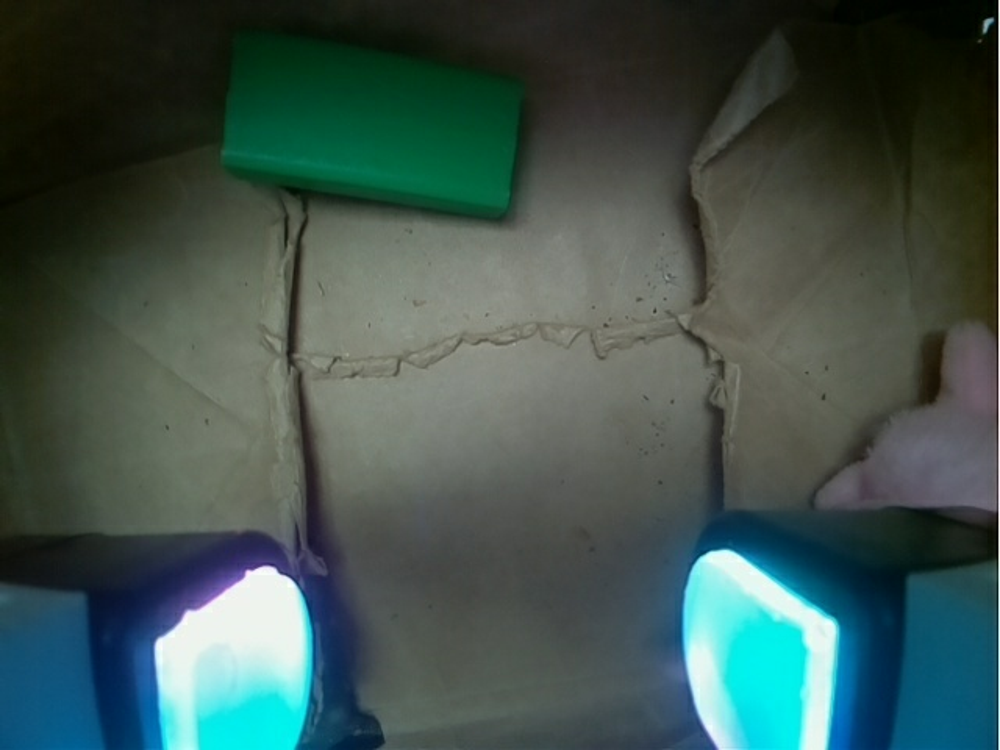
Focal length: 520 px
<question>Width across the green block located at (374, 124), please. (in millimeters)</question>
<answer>34 mm.</answer>
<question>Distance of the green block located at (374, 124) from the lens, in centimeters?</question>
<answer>11.6 cm.</answer>
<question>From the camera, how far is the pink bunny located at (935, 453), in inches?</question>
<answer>4.1 in.</answer>
